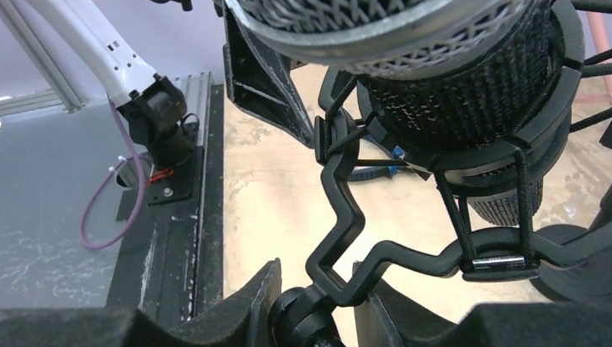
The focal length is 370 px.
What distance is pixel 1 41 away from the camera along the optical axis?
78.3cm

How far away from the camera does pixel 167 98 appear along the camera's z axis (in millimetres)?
563

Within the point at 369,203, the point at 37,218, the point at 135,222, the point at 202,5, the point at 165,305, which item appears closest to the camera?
the point at 165,305

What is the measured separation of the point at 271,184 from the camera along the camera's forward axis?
23.10 inches

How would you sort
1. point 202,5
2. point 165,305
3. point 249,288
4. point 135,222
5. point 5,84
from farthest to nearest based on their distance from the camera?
point 5,84
point 202,5
point 135,222
point 165,305
point 249,288

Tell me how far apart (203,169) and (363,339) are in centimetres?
56.5

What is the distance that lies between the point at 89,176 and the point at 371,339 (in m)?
0.69

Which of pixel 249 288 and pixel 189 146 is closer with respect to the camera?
pixel 249 288

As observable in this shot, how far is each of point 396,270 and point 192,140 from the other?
432mm

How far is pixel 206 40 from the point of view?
2.692 feet

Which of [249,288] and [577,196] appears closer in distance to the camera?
[249,288]

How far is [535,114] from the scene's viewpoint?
4.34 inches

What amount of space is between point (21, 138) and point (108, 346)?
37.54 inches

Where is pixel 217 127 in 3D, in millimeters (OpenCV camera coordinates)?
(-172, -90, 727)

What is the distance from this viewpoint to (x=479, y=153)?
0.389 ft

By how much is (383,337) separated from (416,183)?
0.48m

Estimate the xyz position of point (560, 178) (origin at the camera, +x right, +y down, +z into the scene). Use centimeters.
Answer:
(36.2, 0.7, 50.3)

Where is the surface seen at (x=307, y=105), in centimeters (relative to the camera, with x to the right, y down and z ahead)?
(0.3, -13.1, 72.3)

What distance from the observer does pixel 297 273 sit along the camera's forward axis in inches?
18.40

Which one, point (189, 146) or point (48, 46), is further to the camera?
point (48, 46)

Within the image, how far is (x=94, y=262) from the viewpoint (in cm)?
52.3

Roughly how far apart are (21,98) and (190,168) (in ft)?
1.76

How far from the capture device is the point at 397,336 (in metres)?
0.07
